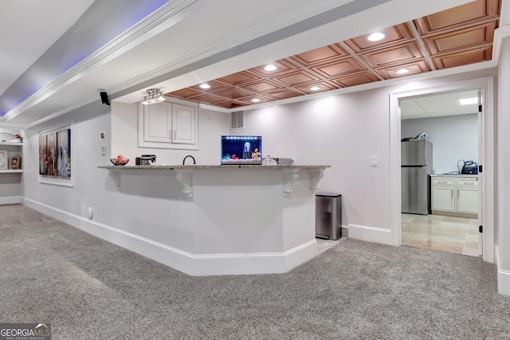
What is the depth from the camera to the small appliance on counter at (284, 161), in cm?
426.6
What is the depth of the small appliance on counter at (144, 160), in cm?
365.8
